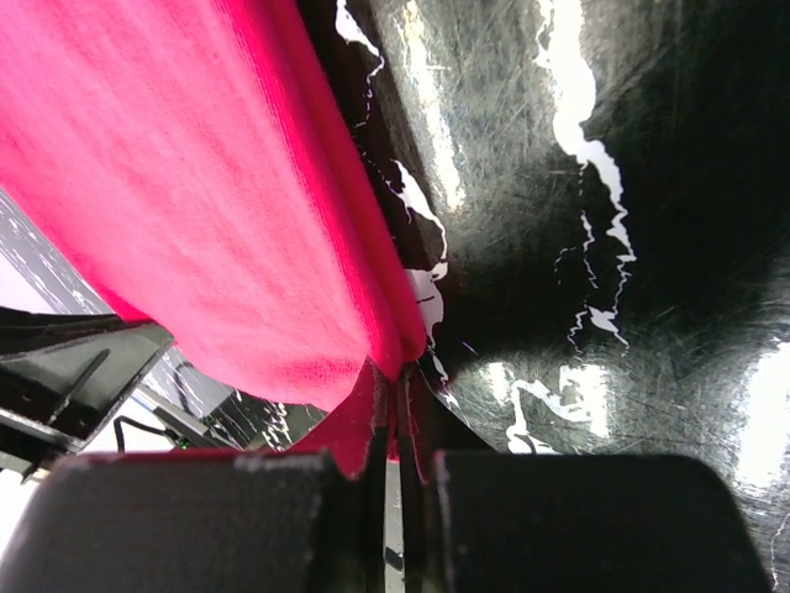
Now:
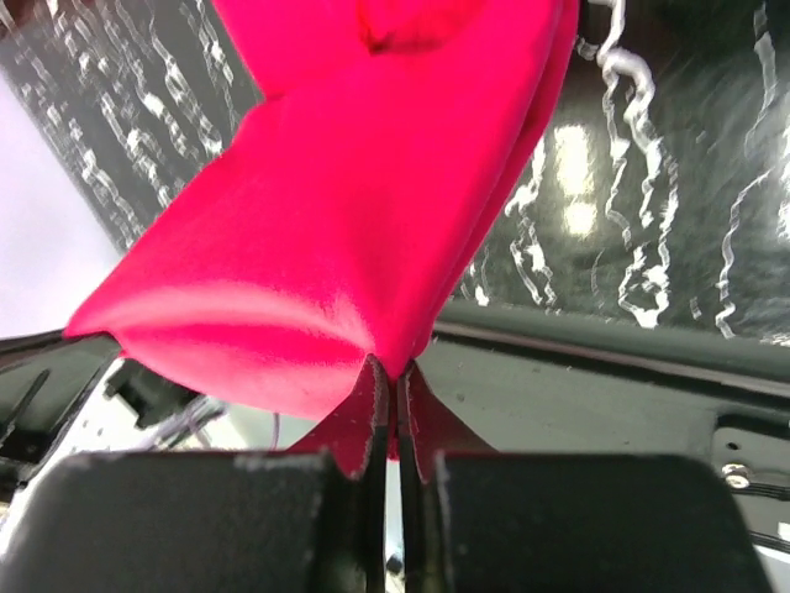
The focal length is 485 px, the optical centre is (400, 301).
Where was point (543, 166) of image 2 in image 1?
hidden
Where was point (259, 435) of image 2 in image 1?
hidden
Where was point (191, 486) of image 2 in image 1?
on the gripper
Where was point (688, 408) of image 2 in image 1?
out of view
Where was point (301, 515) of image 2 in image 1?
on the gripper
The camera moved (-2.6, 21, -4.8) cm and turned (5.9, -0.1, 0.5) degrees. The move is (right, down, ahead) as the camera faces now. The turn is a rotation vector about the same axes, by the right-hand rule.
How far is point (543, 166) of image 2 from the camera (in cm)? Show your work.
Match in image 1: hidden, so can't triangulate
Estimated depth ≈ 25.0 cm
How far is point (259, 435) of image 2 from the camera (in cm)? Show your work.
Match in image 1: hidden, so can't triangulate
Estimated depth ≈ 80.7 cm
